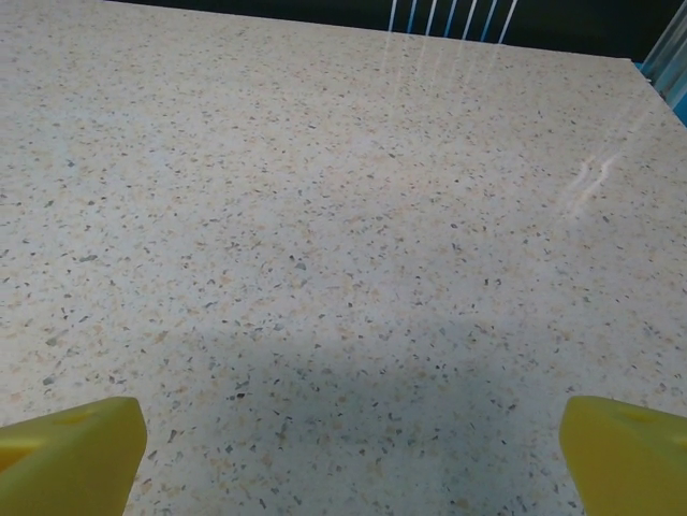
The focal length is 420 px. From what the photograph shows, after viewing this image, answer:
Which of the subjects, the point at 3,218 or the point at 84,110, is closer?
the point at 3,218

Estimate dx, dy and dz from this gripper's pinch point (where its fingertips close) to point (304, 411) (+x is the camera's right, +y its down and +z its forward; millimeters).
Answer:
(-18, 24, 73)

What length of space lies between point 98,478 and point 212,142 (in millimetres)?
220

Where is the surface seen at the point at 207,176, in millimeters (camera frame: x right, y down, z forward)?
(-80, -49, 243)

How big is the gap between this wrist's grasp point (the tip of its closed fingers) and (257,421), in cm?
8.2

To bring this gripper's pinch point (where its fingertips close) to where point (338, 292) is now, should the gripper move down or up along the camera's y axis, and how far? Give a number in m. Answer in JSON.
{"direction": "up", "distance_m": 0.020}

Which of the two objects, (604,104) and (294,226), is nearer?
(294,226)

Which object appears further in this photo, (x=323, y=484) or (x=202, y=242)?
(x=202, y=242)

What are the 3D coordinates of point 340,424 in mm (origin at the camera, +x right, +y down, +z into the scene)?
(-2, 63, 164)

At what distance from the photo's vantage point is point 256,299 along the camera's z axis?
0.642ft

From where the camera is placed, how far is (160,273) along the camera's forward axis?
19.9 cm

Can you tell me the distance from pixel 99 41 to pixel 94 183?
0.553 ft

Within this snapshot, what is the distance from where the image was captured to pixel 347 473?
6.04 inches

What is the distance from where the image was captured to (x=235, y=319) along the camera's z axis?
18.8 cm

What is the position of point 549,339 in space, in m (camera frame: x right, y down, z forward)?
(0.097, 0.036, 0.198)

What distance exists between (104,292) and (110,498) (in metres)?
0.128

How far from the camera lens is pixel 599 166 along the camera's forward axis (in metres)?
0.288

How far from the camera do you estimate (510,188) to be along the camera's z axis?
264 millimetres

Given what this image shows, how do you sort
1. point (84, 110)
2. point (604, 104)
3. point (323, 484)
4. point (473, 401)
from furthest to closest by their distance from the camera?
point (604, 104), point (84, 110), point (473, 401), point (323, 484)

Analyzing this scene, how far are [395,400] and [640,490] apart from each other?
108 mm

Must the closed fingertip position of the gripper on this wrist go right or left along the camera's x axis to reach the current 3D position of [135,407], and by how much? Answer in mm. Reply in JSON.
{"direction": "left", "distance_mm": 48}

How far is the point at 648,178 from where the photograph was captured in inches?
11.23

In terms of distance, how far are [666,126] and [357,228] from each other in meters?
0.285

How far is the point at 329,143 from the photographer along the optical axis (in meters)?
0.274

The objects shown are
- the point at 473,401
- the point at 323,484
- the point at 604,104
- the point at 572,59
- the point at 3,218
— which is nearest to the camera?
the point at 323,484

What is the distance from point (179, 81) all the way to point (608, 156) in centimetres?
31.2

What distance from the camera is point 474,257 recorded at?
225mm
